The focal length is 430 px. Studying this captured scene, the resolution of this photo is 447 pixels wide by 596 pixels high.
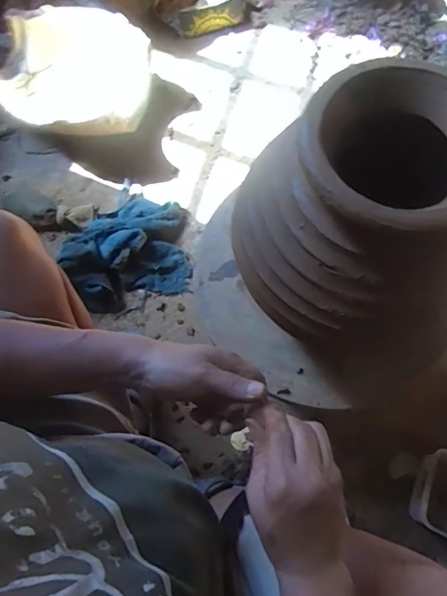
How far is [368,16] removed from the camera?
42.13 inches

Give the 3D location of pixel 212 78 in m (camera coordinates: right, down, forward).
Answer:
(-0.025, -0.573, 1.091)

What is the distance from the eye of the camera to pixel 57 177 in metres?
1.038

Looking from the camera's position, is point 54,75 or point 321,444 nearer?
point 321,444

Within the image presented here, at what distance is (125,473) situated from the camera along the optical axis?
400mm

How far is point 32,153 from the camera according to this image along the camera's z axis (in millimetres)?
1027

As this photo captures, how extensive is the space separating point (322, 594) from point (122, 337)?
286 millimetres

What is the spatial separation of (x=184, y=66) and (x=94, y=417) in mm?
940

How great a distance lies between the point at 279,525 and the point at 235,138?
91.2 cm

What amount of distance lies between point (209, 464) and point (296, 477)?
0.500m

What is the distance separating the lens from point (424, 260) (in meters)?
0.345

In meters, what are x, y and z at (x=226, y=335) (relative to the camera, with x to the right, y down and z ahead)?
(0.006, 0.053, 0.628)

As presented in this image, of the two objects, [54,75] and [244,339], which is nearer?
[244,339]

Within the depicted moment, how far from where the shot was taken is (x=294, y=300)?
0.428 meters

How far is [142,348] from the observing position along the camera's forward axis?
43.8 cm

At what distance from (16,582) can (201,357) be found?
22.7 centimetres

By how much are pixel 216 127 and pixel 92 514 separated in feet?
3.063

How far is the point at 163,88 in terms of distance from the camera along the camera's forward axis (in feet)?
3.557

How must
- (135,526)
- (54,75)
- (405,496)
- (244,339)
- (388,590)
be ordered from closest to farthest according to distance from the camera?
(135,526)
(388,590)
(244,339)
(405,496)
(54,75)

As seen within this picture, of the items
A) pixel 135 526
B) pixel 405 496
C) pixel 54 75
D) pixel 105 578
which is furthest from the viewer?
pixel 54 75

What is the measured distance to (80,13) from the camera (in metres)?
0.965

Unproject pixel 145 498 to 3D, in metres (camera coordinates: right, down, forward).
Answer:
(-0.065, 0.173, 0.385)
